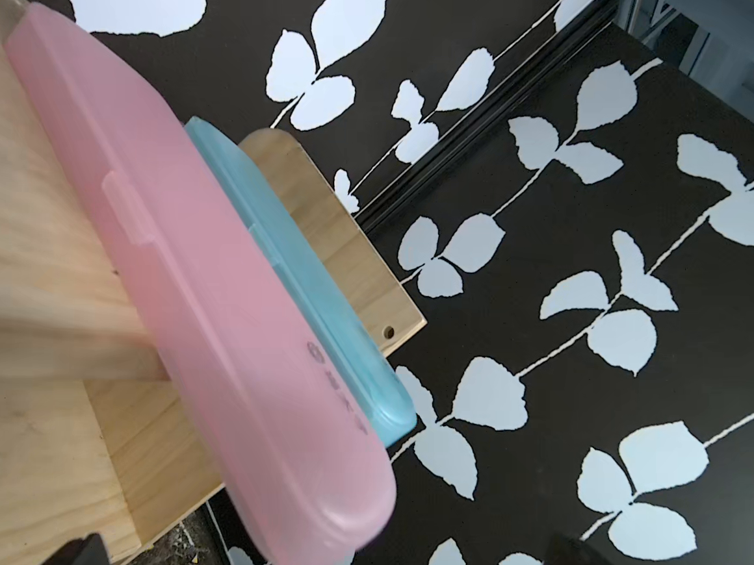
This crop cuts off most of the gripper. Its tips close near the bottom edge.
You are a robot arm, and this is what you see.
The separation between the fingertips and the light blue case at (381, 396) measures 11.8 cm.
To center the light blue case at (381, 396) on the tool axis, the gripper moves 2.3 cm to the right and 4.2 cm down.
